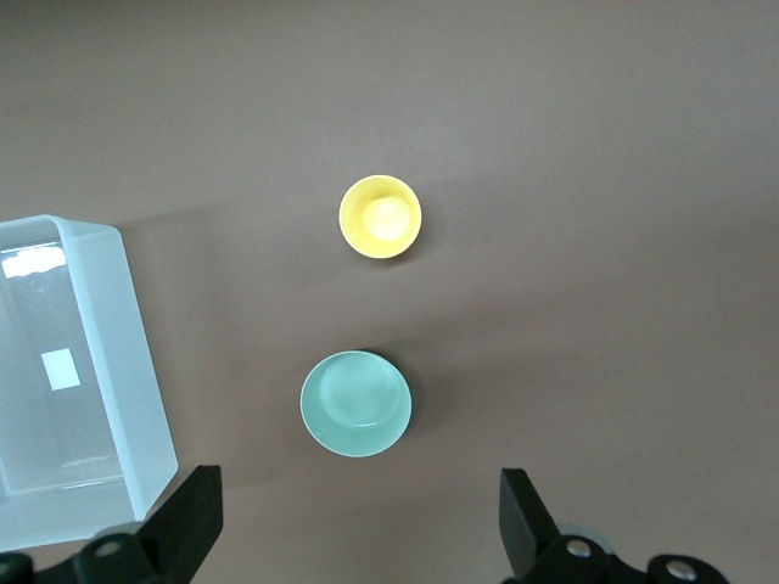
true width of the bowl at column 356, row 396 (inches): 4.9
